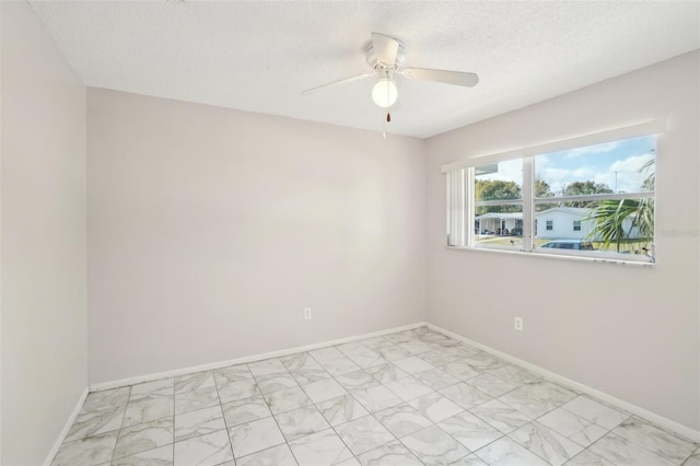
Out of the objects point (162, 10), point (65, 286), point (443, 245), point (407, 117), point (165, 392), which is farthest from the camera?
point (443, 245)

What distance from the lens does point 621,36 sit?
1813mm

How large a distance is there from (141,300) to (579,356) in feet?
11.6

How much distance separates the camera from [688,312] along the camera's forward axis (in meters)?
1.99

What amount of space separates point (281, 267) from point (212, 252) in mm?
658

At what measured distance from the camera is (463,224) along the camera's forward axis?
12.0ft

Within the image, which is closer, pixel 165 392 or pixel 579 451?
pixel 579 451

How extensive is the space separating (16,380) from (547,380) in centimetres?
343

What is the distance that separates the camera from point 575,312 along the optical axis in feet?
8.39

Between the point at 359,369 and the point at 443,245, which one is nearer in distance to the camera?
the point at 359,369

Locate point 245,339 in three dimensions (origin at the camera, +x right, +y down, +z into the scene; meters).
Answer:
(-0.99, 1.01, 3.05)

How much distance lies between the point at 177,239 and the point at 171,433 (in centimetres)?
146

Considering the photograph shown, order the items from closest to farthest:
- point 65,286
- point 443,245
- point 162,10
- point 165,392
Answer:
point 162,10 < point 65,286 < point 165,392 < point 443,245

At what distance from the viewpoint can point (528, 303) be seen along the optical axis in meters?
2.91

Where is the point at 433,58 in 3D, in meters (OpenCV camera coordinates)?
(0.54, -1.12, 2.07)

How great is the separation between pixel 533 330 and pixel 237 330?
8.81 ft

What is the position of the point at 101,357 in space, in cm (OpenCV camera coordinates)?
(-196, 98, 253)

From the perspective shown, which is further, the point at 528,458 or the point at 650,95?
the point at 650,95

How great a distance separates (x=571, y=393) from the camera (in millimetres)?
2488

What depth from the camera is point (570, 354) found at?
102 inches

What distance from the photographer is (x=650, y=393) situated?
216cm

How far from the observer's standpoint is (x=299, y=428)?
6.83ft

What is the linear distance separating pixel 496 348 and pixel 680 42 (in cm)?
266
